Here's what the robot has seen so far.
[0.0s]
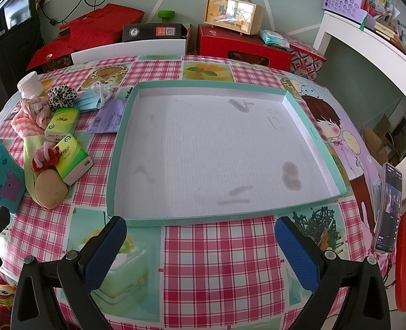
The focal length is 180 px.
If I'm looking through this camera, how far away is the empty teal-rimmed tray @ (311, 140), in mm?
Around 250 millimeters.

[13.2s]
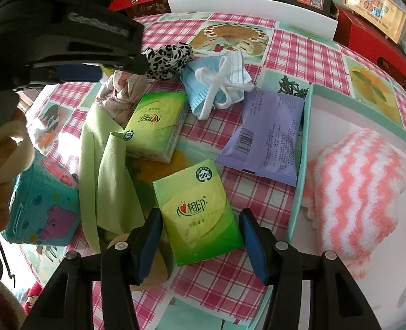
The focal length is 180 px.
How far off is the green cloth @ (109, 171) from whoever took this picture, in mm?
The camera is 124 millimeters from the green cloth @ (109, 171).

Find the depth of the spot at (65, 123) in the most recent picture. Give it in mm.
The camera is 204 millimeters from the spot at (65, 123) in the most recent picture.

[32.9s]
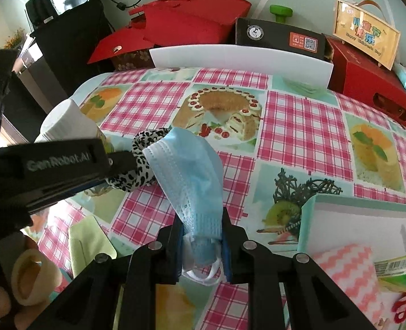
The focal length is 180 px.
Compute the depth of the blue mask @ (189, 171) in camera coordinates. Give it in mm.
103 millimeters or so.

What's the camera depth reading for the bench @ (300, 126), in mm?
The camera is 194 millimeters from the bench @ (300, 126).

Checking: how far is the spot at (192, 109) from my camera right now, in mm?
That's 234 millimeters.

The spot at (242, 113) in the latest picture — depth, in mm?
About 217 millimeters.

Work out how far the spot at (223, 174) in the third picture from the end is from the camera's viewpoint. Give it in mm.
209 millimeters or so.

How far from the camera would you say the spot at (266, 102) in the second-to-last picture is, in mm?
It's 138 millimeters away.

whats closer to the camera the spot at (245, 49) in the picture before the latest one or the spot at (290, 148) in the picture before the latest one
The spot at (290, 148) in the picture before the latest one.

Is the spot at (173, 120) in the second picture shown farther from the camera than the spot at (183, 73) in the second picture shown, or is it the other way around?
The farther one is the spot at (183, 73) in the second picture shown.

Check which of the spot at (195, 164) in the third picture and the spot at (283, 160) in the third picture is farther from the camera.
The spot at (283, 160) in the third picture, by depth.

